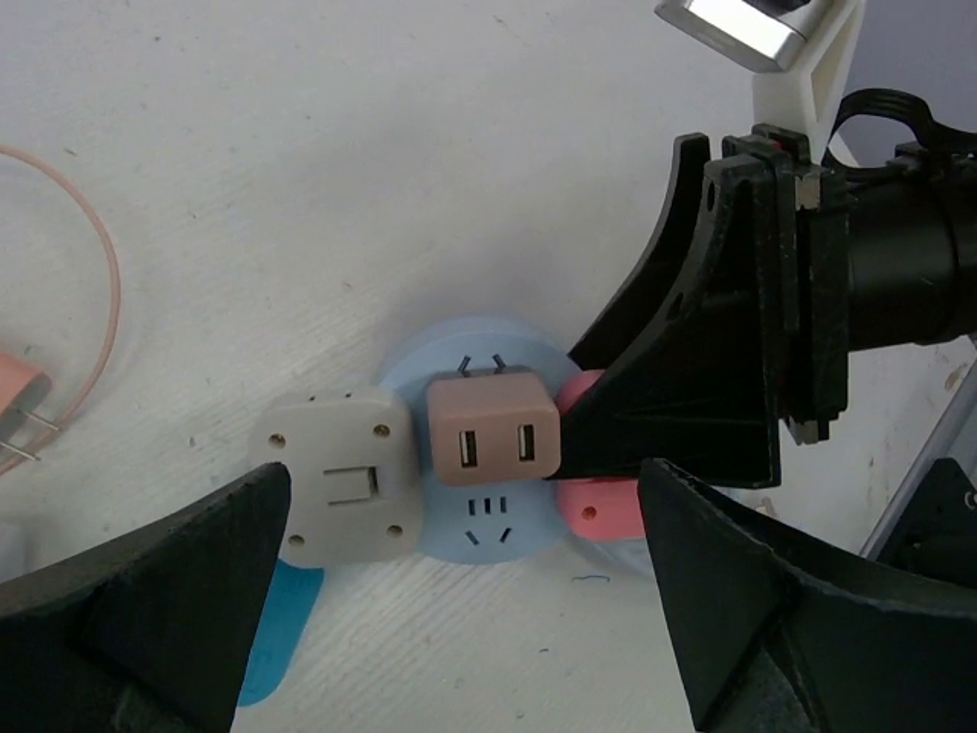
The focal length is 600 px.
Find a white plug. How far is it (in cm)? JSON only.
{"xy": [344, 443], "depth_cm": 20.1}
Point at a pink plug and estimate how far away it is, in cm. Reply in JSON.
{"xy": [599, 507], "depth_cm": 22.4}
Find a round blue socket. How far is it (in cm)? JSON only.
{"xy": [490, 523], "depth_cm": 23.3}
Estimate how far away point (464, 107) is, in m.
0.351
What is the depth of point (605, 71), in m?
0.409
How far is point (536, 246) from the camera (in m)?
0.350
